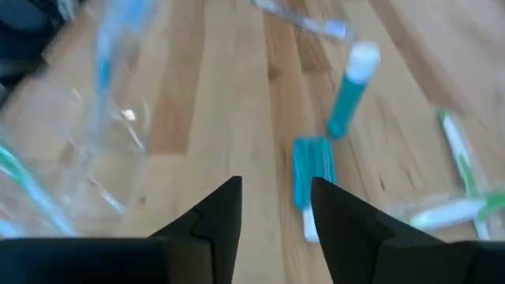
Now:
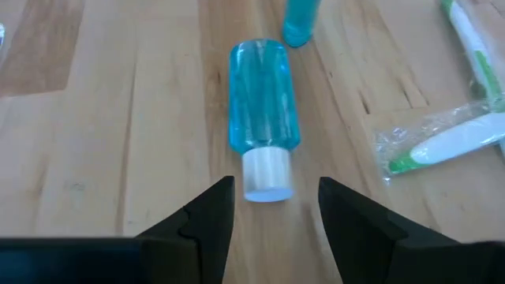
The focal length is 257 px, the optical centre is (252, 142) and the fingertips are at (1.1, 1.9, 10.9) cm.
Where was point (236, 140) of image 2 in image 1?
[299, 199]
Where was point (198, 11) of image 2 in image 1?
[270, 107]
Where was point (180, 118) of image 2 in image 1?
[259, 181]
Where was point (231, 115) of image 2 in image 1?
[295, 182]
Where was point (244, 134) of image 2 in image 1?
[304, 196]
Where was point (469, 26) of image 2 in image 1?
[455, 134]
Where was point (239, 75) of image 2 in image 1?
[301, 159]
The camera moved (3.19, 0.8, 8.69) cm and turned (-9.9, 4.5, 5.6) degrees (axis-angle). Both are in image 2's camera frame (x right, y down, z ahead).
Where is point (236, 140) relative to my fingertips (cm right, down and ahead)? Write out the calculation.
Match in image 1: (299, 199)
Lens distortion: small
With the camera's turn undone = (299, 199) rotated by (9.9, -4.5, -5.6) degrees = (281, 150)
Disparity in x = 281 − 236 = 45 px
Pixels from centre = 281 − 252 = 29 px
Depth = (focal length × move right − pixels from centre × move ahead) ÷ disparity = (257 × 3.19 − 29 × 8.69) ÷ 45 = (819.83 − 252.01) ÷ 45 = 567.82 ÷ 45 = 12.6 cm
Right of the camera = (x − centre x) × depth ÷ focal length = (236 − 252) × 12.6 ÷ 257 = -0.8 cm
Down from the camera = (y − centre y) × depth ÷ focal length = (140 − 142) × 12.6 ÷ 257 = -0.1 cm
Offset = (right, down, depth) − fingertips = (-0.8, -0.1, 12.6) − (1.1, 1.9, 10.9) = (-1.9, -2.0, 1.7) cm
Is that point where the fingertips would close? no
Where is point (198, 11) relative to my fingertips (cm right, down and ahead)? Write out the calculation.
Match in image 1: (270, 107)
Lens distortion: small
With the camera's turn undone = (270, 107) rotated by (9.9, -4.5, -5.6) degrees = (244, 60)
Disparity in y = 60 − 11 = 49 px
Pixels from centre = 60 − 142 = -82 px
Depth = (focal length × move down − pixels from centre × move ahead) ÷ disparity = (257 × 0.8 − (-82) × 8.69) ÷ 49 = (205.6 − (-712.58)) ÷ 49 = 918.18 ÷ 49 = 18.7 cm
Right of the camera = (x − centre x) × depth ÷ focal length = (198 − 252) × 18.7 ÷ 257 = -3.9 cm
Down from the camera = (y − centre y) × depth ÷ focal length = (11 − 142) × 18.7 ÷ 257 = -9.5 cm
Offset = (right, down, depth) − fingertips = (-3.9, -9.5, 18.7) − (1.1, 1.9, 10.9) = (-5.0, -11.4, 7.8) cm
Is that point where the fingertips would close? no
